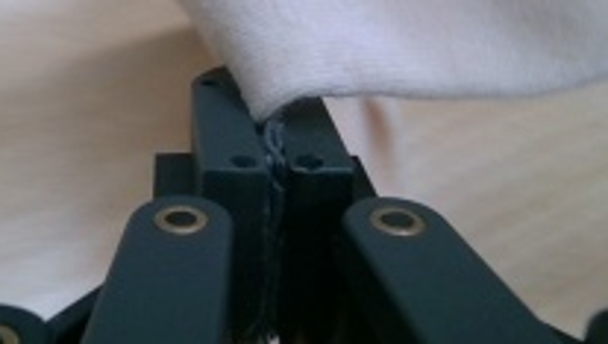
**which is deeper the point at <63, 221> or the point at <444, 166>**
the point at <444, 166>

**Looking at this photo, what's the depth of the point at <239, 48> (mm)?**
106 millimeters

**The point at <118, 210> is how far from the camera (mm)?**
149 millimeters

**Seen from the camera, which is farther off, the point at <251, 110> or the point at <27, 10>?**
the point at <27, 10>

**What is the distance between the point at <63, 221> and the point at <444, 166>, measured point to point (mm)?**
108 millimeters

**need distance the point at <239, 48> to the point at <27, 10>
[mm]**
96 millimeters

